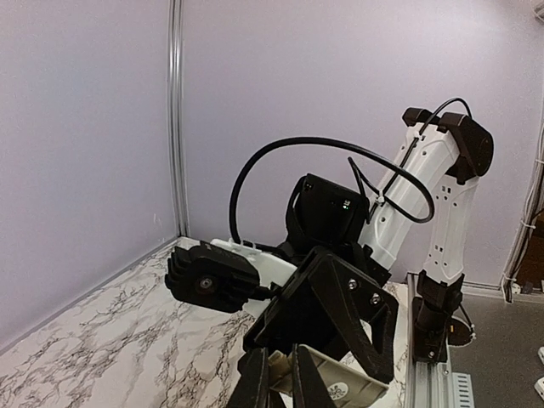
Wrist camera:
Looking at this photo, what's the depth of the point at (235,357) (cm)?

Approximately 45.9 centimetres.

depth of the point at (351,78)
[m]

0.621 metres.

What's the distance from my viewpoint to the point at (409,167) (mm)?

Estimated at 309 millimetres.

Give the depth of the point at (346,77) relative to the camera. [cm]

I'd estimate 62.5 centimetres.

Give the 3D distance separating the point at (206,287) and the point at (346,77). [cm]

Close to 62.1 centimetres.

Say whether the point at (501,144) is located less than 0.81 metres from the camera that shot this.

Yes

